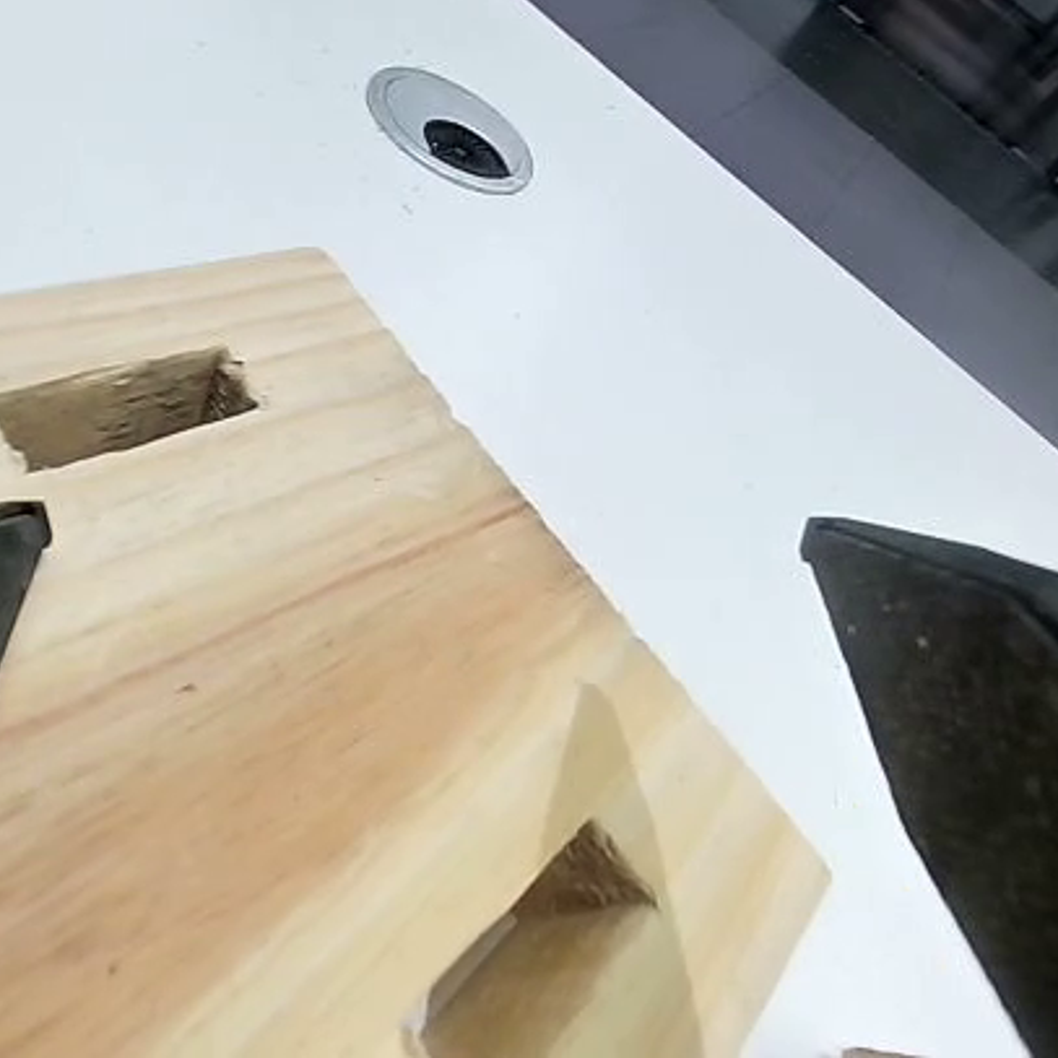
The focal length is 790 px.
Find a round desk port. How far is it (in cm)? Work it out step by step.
Pixel: (443, 128)
Opposite edges: (370, 85), (528, 175)
Span in the image = sqrt((528 - 370)^2 + (175 - 85)^2) = 182 px
Actual span ≈ 5.4 cm
Distance from the camera = focal length * actual span / span in the image = 790 * 5.4 / 182 = 23.4 cm
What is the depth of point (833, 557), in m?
0.09
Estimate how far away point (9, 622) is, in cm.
8.3
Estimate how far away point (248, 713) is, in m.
0.09
